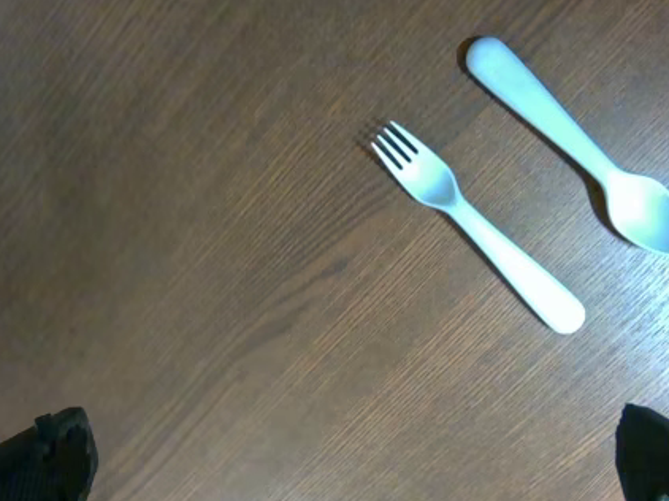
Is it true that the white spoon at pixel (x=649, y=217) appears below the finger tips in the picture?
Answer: No.
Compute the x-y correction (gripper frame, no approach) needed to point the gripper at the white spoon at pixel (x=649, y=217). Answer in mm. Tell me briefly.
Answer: Move the gripper 169 millimetres right and 31 millimetres down.
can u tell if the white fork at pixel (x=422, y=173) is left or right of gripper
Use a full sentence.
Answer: Horizontally, the white fork at pixel (x=422, y=173) is offset from the gripper to the right.
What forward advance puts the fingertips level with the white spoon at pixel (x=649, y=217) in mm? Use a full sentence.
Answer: The along-axis distance from the fingertips to the white spoon at pixel (x=649, y=217) works out to 194 millimetres.
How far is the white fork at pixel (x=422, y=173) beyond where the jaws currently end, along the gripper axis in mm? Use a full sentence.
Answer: The along-axis distance from the fingertips to the white fork at pixel (x=422, y=173) works out to 212 millimetres.
